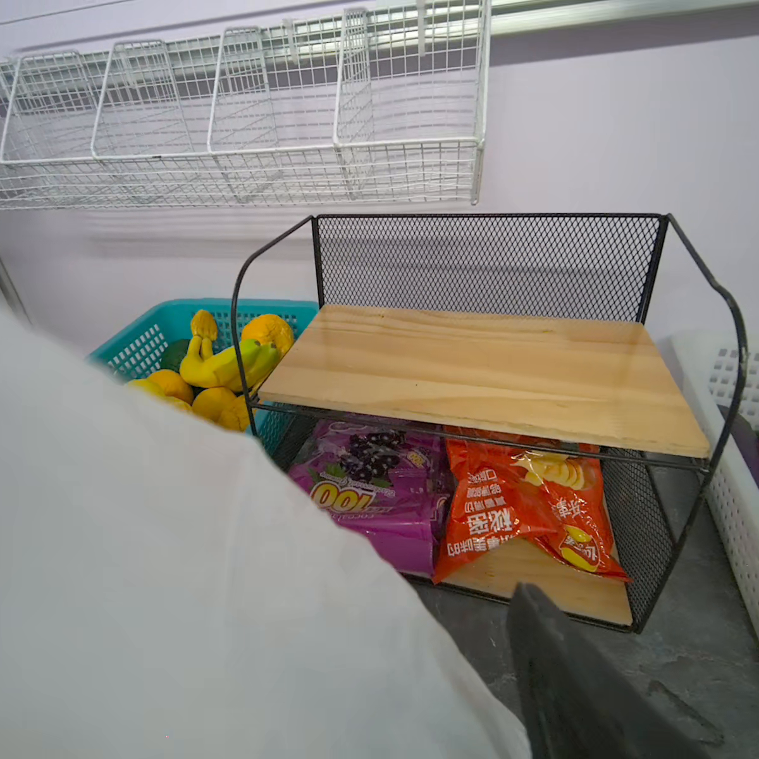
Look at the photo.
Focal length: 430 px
Estimate how far the black rack at (520,264) sits to the left or right of the gripper tips. (Unit: inches) Spell it out.
Answer:
Right six inches.
Should the hand be moved left or right to match up with the purple snack bag at (373,475)?
Answer:
Right.
how much further forward from the jaw tips to the purple snack bag at (373,475)
(Unit: inches) Spell it out.
Answer:
Nine inches.
how much further does the gripper need to advance to be level with the black rack at (520,264)
(Unit: inches) Spell it out.
Answer:
Twelve inches.
